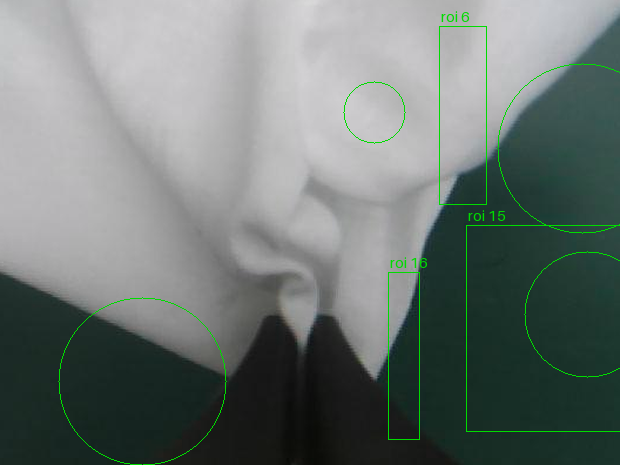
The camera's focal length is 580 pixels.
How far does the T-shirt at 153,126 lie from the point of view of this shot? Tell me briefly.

That's 0.132 m.

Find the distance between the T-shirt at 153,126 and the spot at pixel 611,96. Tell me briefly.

roughly 0.104 m

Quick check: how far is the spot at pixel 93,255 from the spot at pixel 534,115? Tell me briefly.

The distance is about 0.111 m.

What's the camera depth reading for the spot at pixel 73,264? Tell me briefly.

That's 0.143 m.

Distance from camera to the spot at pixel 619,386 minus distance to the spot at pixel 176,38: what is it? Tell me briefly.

Roughly 0.026 m.

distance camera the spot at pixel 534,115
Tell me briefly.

Approximately 0.136 m.

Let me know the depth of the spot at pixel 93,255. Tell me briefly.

About 0.143 m.

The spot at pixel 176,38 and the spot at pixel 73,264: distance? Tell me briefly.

My estimate is 0.061 m.

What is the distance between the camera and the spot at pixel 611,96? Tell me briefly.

I'd say 0.132 m.

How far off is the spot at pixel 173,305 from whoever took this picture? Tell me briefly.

The camera is 0.144 m from the spot at pixel 173,305.

